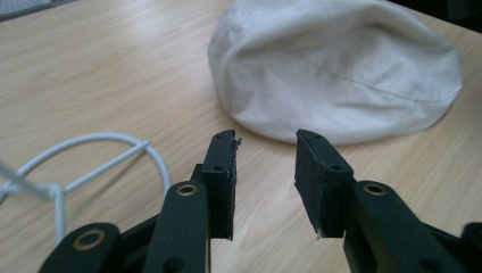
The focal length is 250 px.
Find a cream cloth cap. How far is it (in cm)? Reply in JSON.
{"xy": [333, 67], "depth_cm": 22.0}
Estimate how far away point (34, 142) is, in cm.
22.9
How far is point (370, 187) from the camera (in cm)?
7.1
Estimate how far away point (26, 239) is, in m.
0.177
